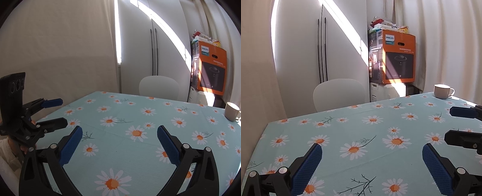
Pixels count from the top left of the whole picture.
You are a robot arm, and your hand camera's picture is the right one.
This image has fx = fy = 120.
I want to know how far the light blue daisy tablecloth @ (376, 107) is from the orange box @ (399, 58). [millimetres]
834 millimetres
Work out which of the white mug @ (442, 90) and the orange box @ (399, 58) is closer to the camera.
the white mug
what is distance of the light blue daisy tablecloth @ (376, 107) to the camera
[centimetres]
52.0 centimetres
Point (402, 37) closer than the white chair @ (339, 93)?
no
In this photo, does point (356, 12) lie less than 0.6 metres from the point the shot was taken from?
no
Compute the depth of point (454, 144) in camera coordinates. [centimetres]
10.5 centimetres
